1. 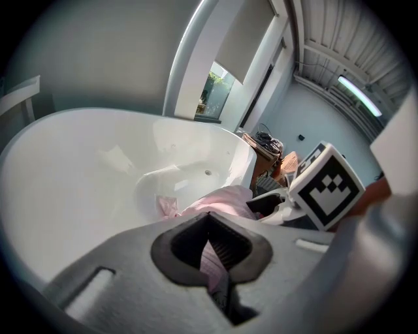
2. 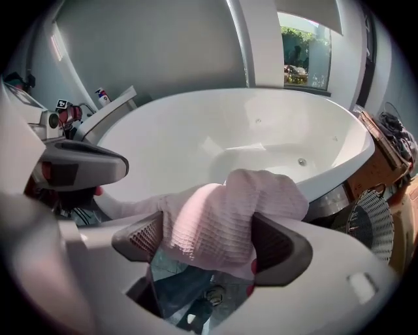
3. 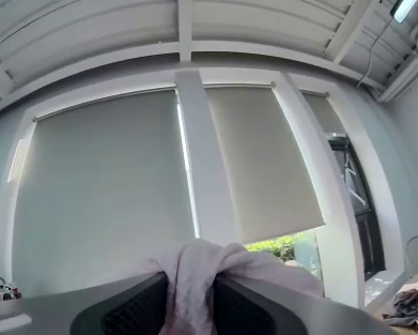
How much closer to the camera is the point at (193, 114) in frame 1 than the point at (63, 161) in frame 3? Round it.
26 cm
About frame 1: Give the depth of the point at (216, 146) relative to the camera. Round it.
~100 cm
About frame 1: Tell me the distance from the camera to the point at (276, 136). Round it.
~281 cm
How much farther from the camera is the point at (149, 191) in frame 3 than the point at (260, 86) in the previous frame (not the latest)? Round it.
55 cm
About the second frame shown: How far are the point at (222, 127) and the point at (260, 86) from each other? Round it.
~37 cm
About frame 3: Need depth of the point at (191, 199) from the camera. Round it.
~104 cm
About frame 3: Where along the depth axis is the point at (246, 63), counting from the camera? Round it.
~148 cm
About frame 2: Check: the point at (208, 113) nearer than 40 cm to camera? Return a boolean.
false
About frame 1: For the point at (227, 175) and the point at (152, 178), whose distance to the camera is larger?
the point at (227, 175)
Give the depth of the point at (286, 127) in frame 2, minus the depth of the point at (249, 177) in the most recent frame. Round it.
-58 cm
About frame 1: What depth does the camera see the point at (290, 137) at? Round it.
~253 cm
